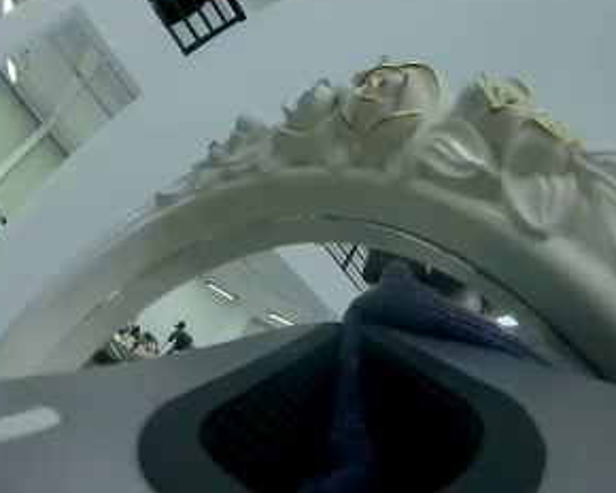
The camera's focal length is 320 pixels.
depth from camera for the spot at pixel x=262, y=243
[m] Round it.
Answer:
0.24 m from the camera.
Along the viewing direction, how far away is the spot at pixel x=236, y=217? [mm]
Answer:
224 mm or so.
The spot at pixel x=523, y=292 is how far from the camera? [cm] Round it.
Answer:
10 cm or so.
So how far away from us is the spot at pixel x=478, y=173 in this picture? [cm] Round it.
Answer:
It's roughly 10 cm from the lens.
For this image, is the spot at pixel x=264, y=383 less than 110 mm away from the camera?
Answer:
yes
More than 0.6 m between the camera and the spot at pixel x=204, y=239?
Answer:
no
